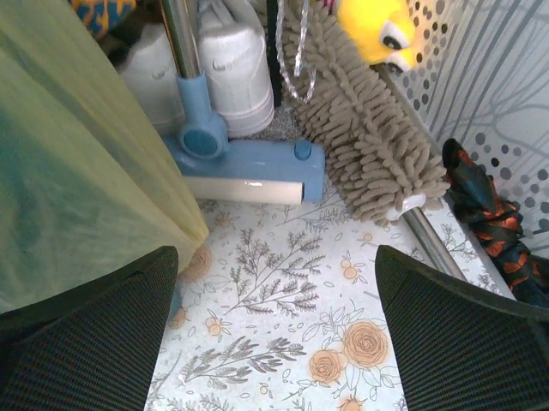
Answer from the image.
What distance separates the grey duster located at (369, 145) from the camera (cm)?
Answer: Maybe 31.3 cm.
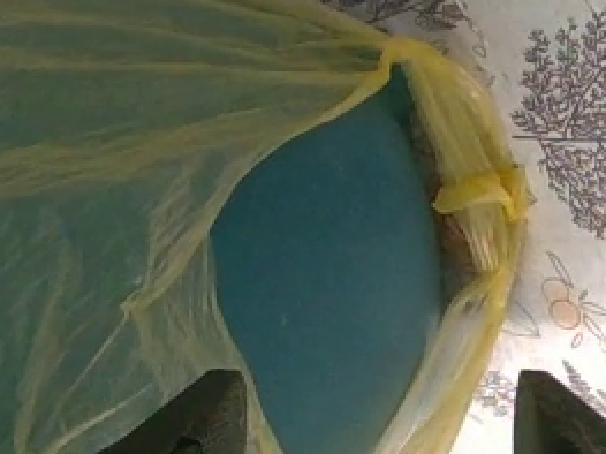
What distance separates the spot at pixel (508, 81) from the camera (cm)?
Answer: Maybe 27.1 cm.
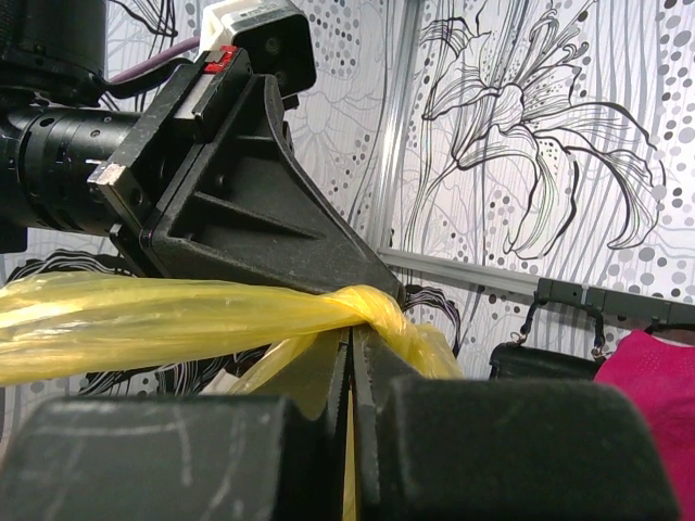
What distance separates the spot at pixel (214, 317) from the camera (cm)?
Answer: Maybe 11.3 cm.
